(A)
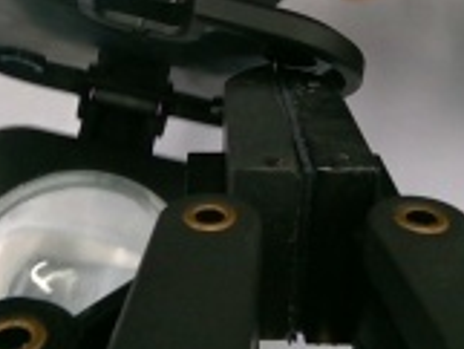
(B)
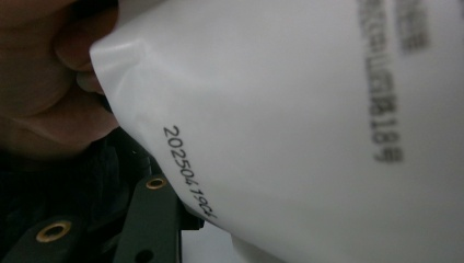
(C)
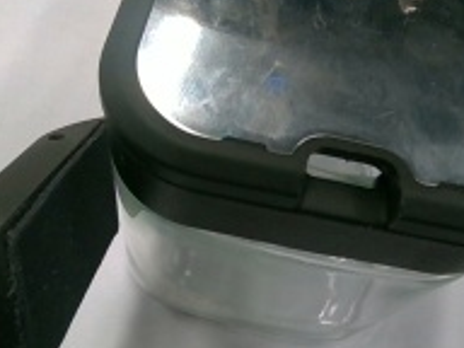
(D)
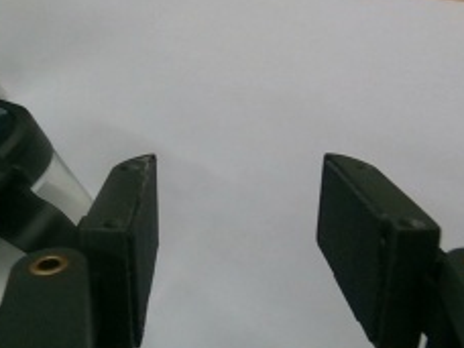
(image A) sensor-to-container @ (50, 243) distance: 147 mm
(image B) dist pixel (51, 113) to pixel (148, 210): 82 mm
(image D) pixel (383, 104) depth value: 248 mm
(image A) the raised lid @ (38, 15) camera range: 117 mm
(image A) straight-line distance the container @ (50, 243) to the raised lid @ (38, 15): 55 mm
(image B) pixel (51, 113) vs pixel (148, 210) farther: pixel (51, 113)
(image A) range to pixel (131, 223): 153 mm
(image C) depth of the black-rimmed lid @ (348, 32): 84 mm
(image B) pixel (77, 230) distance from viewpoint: 69 mm
